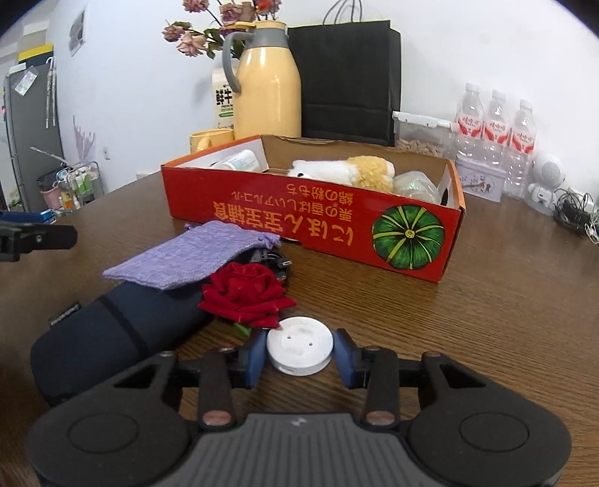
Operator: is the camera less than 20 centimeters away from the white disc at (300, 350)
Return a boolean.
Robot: True
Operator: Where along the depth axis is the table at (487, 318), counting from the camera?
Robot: 18.7 centimeters
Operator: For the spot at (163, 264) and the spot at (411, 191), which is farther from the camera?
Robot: The spot at (411, 191)
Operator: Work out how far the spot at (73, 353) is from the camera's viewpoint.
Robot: 11.5 centimeters
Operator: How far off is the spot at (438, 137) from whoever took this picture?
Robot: 42.6 centimeters
